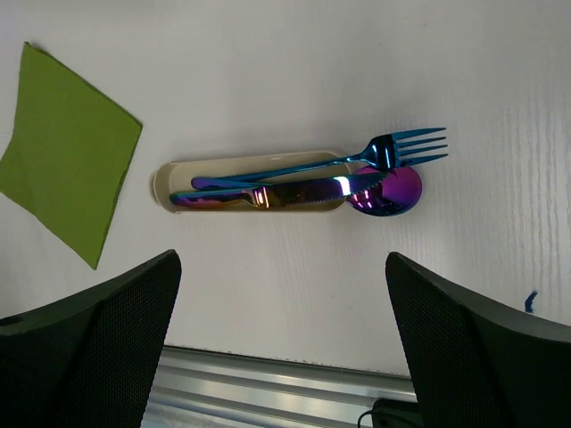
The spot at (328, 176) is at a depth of 10.7 inches.
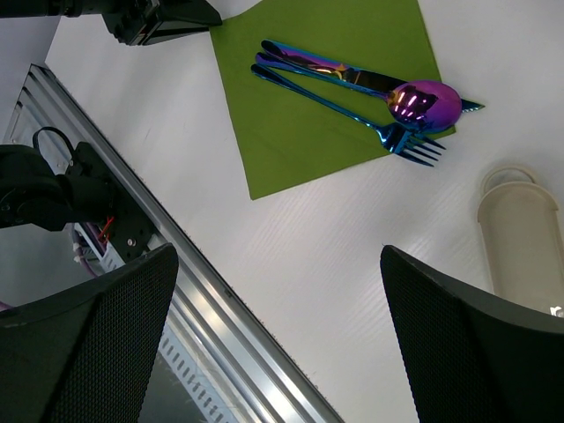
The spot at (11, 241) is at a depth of 24.5 inches.
